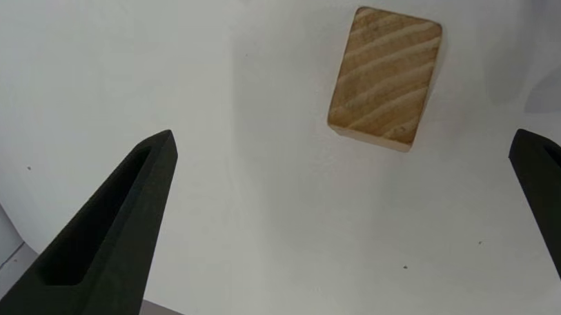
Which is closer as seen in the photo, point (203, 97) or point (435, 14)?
point (435, 14)

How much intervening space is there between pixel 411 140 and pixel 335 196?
6.7 centimetres

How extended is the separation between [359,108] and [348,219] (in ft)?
0.253

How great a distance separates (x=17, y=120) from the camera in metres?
0.234

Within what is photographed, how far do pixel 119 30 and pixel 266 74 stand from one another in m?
0.058

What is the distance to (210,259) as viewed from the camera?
25.5 centimetres

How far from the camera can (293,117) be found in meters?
0.163

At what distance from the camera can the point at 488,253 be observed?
0.171 m

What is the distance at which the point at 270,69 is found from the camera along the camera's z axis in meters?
0.153

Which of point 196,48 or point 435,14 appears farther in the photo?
point 196,48

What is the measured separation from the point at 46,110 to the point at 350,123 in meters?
0.161

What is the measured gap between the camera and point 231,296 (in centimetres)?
27.6

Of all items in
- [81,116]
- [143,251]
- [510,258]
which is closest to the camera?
[143,251]

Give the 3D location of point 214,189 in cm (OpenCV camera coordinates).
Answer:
(-3.0, 1.5, 21.0)

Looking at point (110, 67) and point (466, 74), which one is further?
point (110, 67)

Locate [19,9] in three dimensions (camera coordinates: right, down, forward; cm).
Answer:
(-10.0, -5.7, 18.0)

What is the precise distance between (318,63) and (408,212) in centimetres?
7.1

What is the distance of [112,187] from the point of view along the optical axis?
0.328 ft

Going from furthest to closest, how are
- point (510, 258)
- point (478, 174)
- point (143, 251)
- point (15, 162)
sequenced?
point (15, 162) > point (510, 258) > point (478, 174) > point (143, 251)

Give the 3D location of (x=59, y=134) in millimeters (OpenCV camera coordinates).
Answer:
(-108, -11, 229)

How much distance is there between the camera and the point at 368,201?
0.177 metres

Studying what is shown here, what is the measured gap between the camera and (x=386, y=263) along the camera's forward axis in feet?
0.655

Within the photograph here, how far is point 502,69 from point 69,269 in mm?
117
